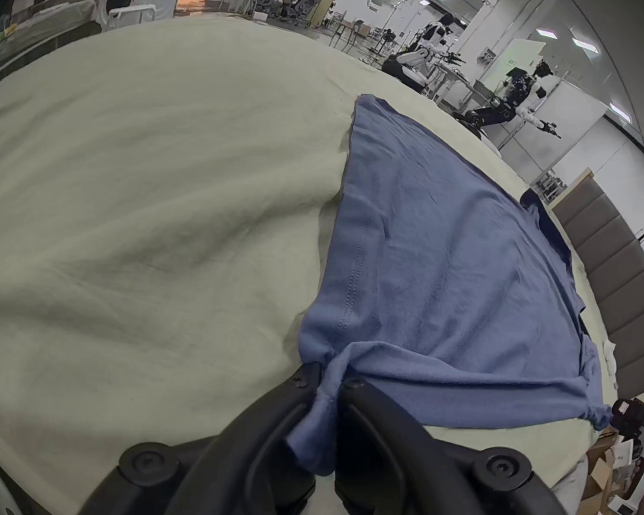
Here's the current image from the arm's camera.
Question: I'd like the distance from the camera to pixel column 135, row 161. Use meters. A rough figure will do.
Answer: 0.12

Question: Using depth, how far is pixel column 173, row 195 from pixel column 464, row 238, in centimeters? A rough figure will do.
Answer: 25

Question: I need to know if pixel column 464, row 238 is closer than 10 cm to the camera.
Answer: No

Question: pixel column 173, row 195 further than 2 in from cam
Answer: Yes

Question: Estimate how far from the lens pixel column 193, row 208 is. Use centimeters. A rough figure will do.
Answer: 12

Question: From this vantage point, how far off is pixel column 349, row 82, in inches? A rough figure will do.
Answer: 16

